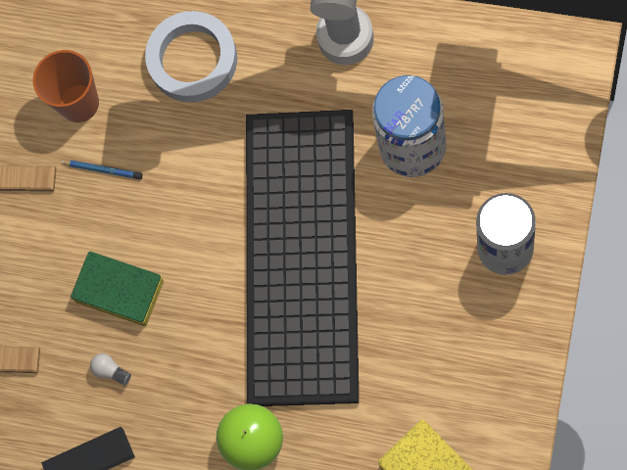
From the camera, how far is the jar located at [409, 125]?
About 2.02 metres from the camera.
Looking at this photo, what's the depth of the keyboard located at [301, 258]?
Depth: 2.13 metres.
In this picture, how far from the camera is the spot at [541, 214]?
That's 2.13 metres.
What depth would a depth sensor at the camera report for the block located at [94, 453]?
2.08 metres from the camera.
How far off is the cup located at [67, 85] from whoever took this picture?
The cup located at [67, 85] sits about 2.22 metres away.
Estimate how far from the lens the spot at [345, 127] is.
The camera is 2.17 metres from the spot at [345, 127].
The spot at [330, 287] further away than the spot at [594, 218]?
Nope
